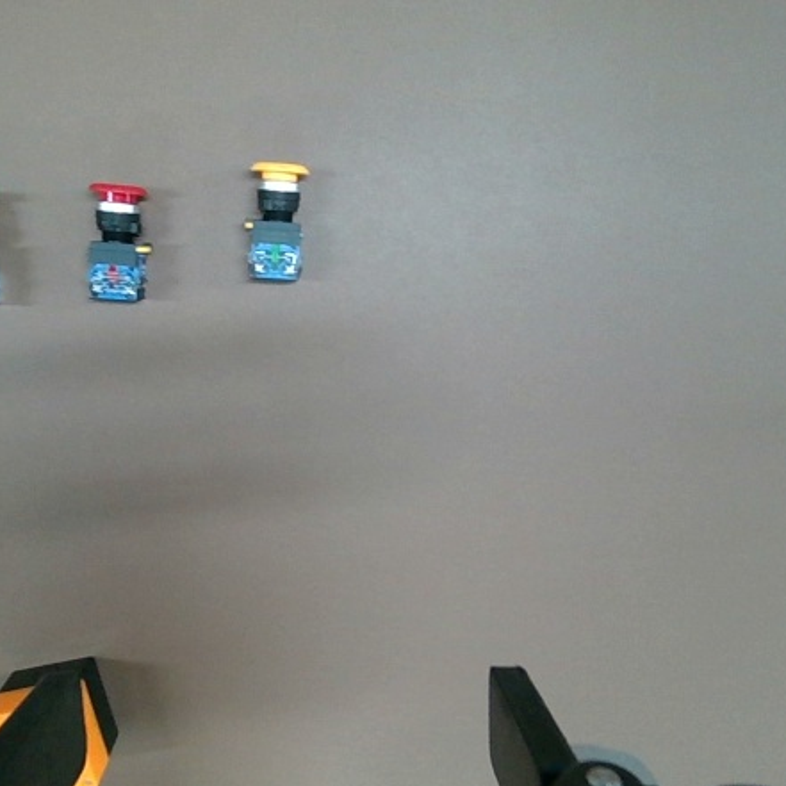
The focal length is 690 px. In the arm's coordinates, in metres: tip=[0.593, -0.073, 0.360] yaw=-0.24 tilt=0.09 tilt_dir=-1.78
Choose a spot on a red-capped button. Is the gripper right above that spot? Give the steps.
Red-capped button: pixel (127, 195)
Spot straight below the gripper: (311, 410)
Error right in the image ≈ -0.120 m
Error up in the image ≈ 0.154 m
Image right, in the arm's axes = (cos(yaw), sin(yaw)) = (cos(-0.24), sin(-0.24)) = (0.971, -0.238)
Image up, in the arm's axes = (-sin(yaw), cos(yaw)) = (0.238, 0.971)
Move = error right × image right + error up × image up = -0.120 × (0.971, -0.238) + 0.154 × (0.238, 0.971) = (-0.080, 0.178) m
New position = tip + move = (0.593, -0.073) + (-0.080, 0.178) = (0.513, 0.105) m
Distance to move = √((-0.080)² + 0.178²) = 0.195 m
Lined up (within 0.02 m)? 0.195 ≥ 0.02, so no
